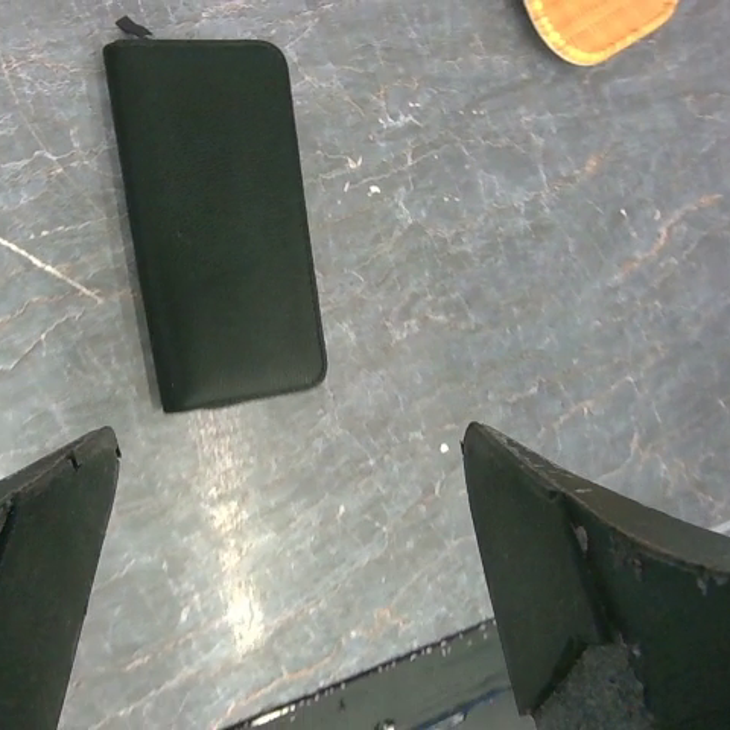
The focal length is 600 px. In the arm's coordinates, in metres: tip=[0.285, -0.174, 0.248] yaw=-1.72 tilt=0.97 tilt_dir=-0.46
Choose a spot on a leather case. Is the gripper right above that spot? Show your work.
Leather case: at (203, 107)
Spot straight below the gripper: (140, 407)
Offset right in the image: about 0.031 m
Offset up in the image: about 0.179 m
Image right, in the arm's axes = (cos(yaw), sin(yaw)) = (cos(-1.72), sin(-1.72)) = (-0.149, -0.989)
Image up, in the arm's axes = (-sin(yaw), cos(yaw)) = (0.989, -0.149)
Move = offset right * image right + offset up * image up = 0.031 * (-0.149, -0.989) + 0.179 * (0.989, -0.149) = (0.172, -0.057) m
New position = tip + move = (0.285, -0.174) + (0.172, -0.057) = (0.457, -0.231) m
Distance to move = sqrt(0.172^2 + (-0.057)^2) = 0.181 m
Lined up (within 0.02 m)? 0.181 >= 0.02, so no
